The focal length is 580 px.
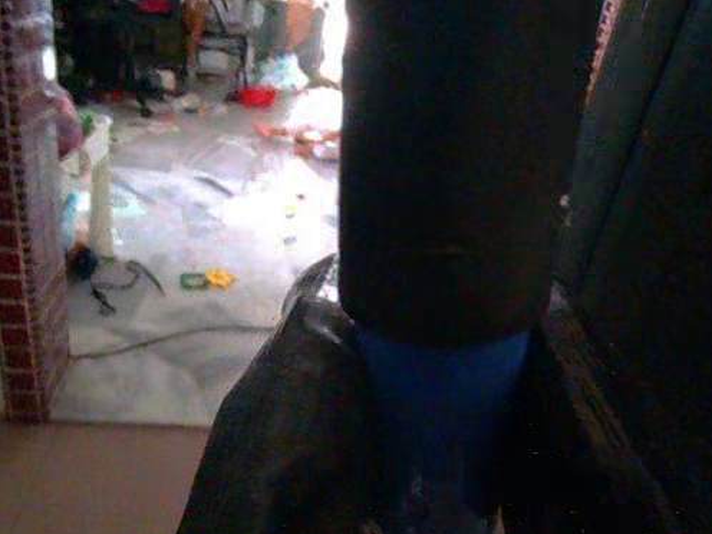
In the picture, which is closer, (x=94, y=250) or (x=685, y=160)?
(x=685, y=160)

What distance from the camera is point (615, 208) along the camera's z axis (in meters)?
0.921

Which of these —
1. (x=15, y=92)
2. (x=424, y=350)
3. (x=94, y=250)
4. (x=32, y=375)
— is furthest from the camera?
(x=94, y=250)

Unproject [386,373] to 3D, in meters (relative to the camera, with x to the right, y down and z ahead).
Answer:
(0.004, 0.012, 0.067)

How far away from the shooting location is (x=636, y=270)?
0.936 meters

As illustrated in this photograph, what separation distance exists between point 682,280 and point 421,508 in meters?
0.976

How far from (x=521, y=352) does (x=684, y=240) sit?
95.5 centimetres

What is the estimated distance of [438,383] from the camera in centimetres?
6.4

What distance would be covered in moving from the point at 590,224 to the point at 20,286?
2.940ft

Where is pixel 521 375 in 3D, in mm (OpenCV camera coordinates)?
(20, 13, 69)

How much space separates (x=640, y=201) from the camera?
2.944 feet

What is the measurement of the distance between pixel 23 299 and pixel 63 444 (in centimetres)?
24.5

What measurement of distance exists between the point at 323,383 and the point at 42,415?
107.3 centimetres

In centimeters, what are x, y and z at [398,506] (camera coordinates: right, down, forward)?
(0.5, 3.1, 7.5)

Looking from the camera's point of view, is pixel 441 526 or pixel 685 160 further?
pixel 685 160

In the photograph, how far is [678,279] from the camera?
911 millimetres

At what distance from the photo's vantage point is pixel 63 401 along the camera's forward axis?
40.53 inches

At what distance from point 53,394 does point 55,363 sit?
0.051 meters

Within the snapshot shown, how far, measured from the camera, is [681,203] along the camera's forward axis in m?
0.871

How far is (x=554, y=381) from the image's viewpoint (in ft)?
0.207

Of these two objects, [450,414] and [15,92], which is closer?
[450,414]

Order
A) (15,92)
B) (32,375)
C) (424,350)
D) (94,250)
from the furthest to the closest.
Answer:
(94,250) → (32,375) → (15,92) → (424,350)

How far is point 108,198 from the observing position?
1400 mm
